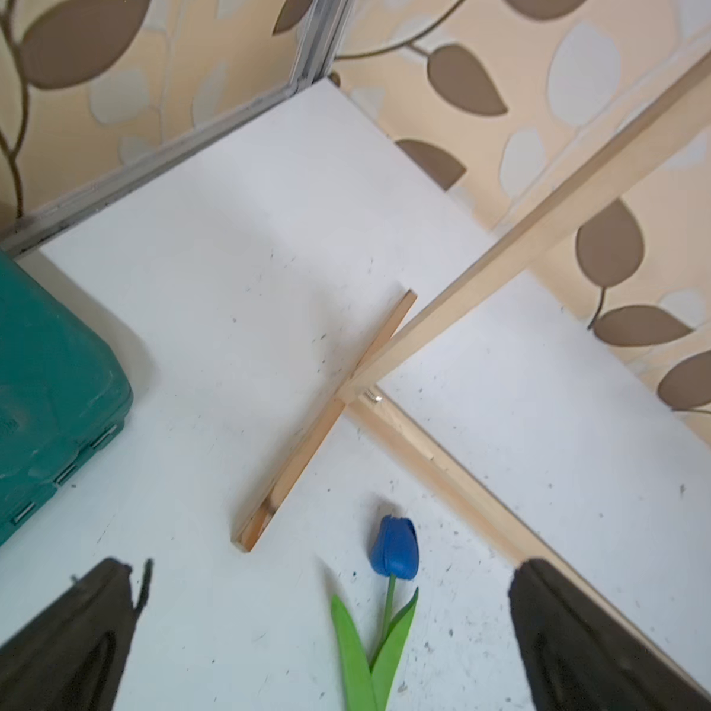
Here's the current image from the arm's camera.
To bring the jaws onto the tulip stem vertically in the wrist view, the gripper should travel 0.197 metres down.
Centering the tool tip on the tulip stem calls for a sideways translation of 0.045 metres to the right.
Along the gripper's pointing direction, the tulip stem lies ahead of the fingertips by 0.114 metres.
